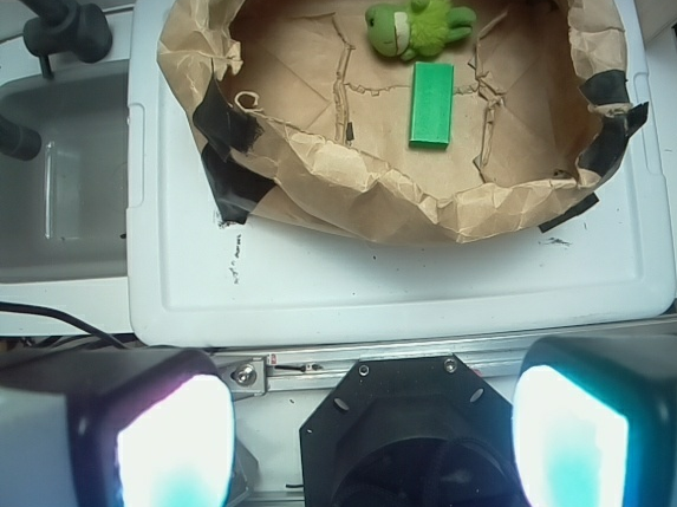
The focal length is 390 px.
closer: the brown paper bowl or the green animal: brown paper bowl
breadth of the flat green block (inches): 1
